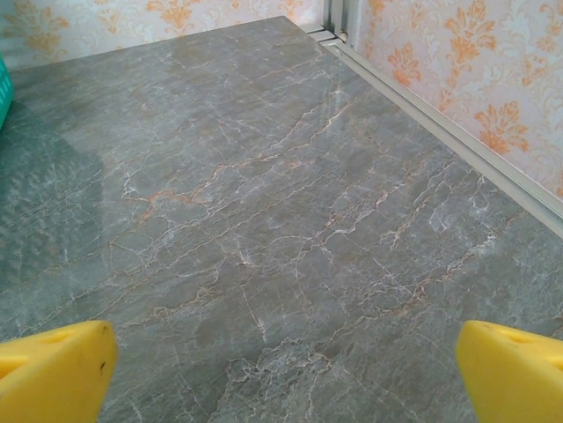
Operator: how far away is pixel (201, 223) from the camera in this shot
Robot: That's 0.211 m.
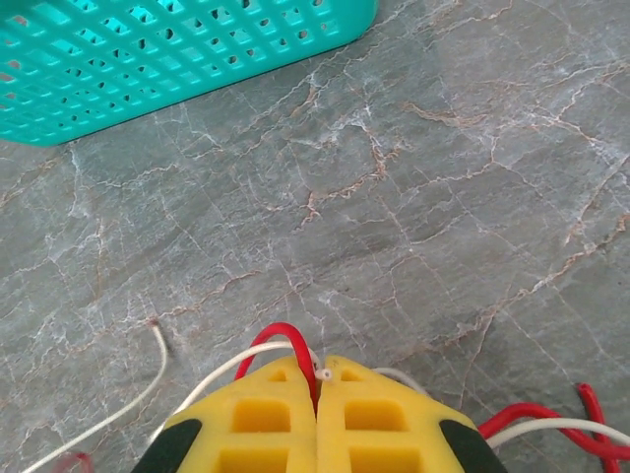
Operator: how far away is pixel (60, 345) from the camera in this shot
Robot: That's 0.174 m.
